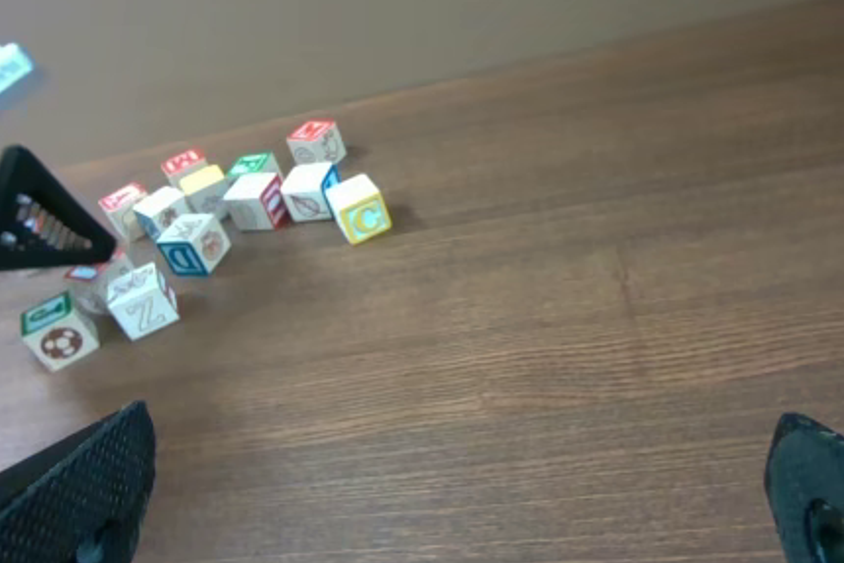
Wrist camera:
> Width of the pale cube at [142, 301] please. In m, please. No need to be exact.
about 0.03 m
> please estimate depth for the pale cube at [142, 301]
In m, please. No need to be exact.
about 0.37 m
